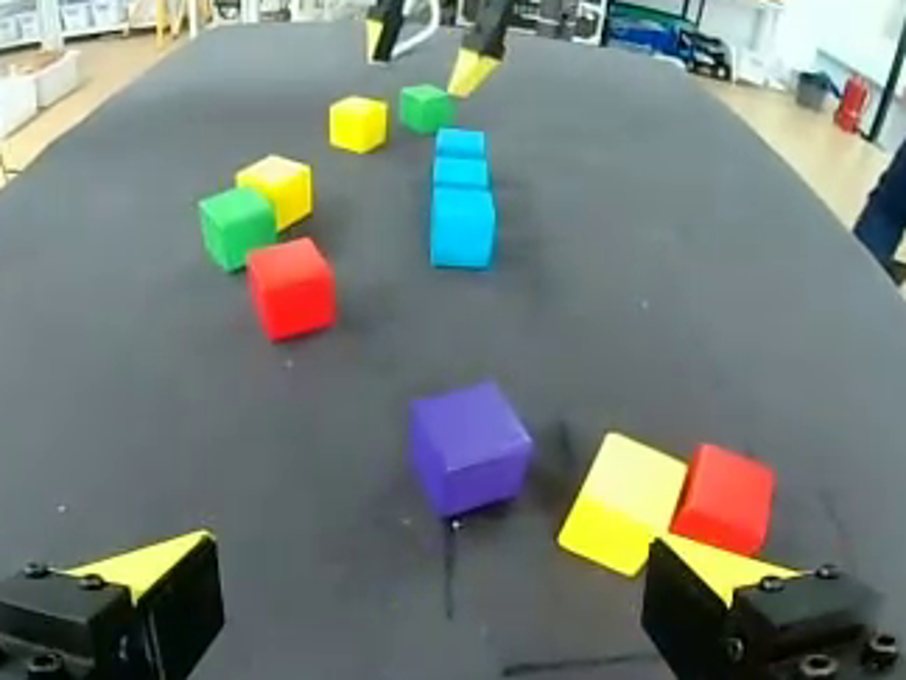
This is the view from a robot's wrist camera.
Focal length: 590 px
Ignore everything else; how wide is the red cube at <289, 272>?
34 millimeters.
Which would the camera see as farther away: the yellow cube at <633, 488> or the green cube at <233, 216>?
The green cube.
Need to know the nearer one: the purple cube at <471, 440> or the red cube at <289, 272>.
The purple cube.
